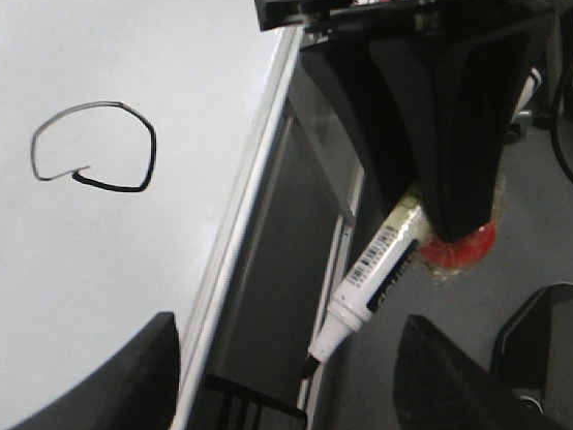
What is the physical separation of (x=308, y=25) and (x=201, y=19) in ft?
0.960

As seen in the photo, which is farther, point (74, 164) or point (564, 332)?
point (564, 332)

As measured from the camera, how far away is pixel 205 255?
0.368 meters

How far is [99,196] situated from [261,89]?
0.161 m

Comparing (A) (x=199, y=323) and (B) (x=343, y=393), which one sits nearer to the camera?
(A) (x=199, y=323)

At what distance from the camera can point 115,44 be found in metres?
0.391

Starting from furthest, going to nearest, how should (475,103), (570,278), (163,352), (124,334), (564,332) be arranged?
(570,278) → (564,332) → (124,334) → (475,103) → (163,352)

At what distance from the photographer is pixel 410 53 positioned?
128 mm

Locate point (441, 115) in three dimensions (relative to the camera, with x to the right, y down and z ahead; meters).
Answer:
(0.042, -0.027, 0.139)

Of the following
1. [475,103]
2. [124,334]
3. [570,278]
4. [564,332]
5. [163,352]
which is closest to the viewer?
[163,352]

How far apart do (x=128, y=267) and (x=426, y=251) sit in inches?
9.06

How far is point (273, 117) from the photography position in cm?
42.2

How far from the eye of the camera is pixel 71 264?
334 mm

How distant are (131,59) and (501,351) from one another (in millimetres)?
881

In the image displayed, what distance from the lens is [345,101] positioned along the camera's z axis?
165 mm

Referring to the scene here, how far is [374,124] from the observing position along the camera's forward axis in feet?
0.557

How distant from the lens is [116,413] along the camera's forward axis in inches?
2.98

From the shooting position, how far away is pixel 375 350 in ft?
3.760

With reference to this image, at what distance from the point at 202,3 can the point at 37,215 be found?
223mm

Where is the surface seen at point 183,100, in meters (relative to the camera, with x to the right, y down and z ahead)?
(-0.081, -0.089, 0.398)

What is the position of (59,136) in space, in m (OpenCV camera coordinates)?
(-0.157, -0.054, 0.356)

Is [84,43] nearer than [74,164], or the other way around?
[74,164]

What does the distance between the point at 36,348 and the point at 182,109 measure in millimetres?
196
